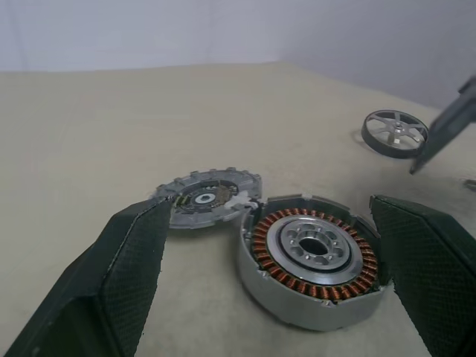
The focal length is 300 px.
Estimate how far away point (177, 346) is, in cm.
14.0
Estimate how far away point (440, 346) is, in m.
0.07
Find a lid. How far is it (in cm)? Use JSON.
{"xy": [428, 252], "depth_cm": 7.1}
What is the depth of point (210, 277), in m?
0.18
